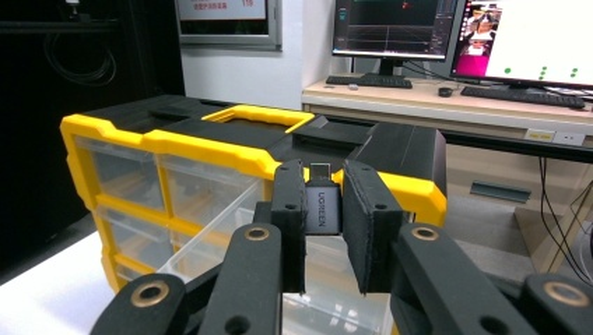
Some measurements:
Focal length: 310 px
Q: Estimate depth: the surface at x=588, y=204. In meters, please. A rough figure will do.
A: 1.17m
Q: how far is the small dark USB adapter located at x=322, y=203 from the open drawer located at x=218, y=237 in real life
In meters, please. A rough figure will do.
A: 0.13m
Q: Give the depth of the small dark USB adapter located at x=322, y=203 relative to the camera. In meters, please. A rough figure will do.
A: 0.10m
Q: If you stretched a string from the surface at x=588, y=204 straight to the surface at x=339, y=17, how long would it be in meters? A rough figure will do.
A: 1.39m
Q: Tell me the distance from the camera to the open drawer located at x=218, y=237. In meters, please. A rough figure will do.
A: 0.20m
Q: What's the distance from my viewpoint to the surface at x=30, y=45 in meters? A rough figure will do.
A: 1.15m
Q: What is the distance between the camera and the surface at x=499, y=169 in meters? A rough figure will do.
A: 1.26m
Q: Depth check: is the surface at x=67, y=97 in front of the surface at x=265, y=196 from the camera's point of view?
A: no
